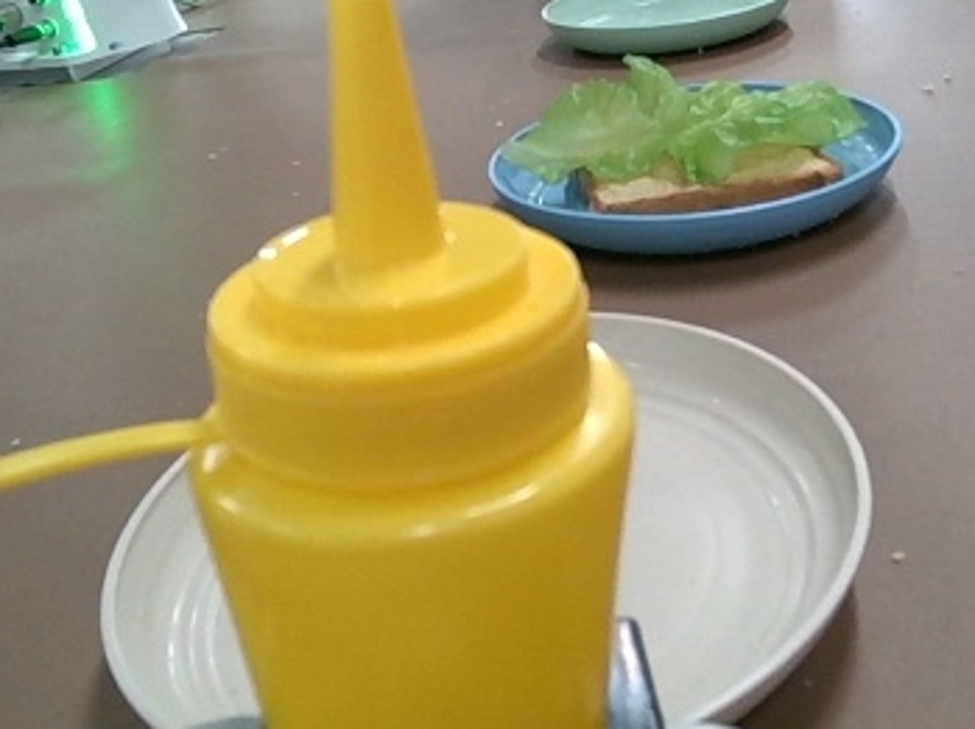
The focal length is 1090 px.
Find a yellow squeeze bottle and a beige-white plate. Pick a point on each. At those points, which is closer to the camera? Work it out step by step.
Yellow squeeze bottle: at (414, 462), depth ≈ 8.5 cm
Beige-white plate: at (750, 492), depth ≈ 29.7 cm
Compare the depths: 8.5 < 29.7
Closer to the camera: yellow squeeze bottle
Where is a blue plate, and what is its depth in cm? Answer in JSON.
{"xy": [705, 227], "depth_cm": 44.2}
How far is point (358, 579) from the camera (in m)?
0.09
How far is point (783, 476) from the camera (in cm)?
29.8
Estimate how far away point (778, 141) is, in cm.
49.2
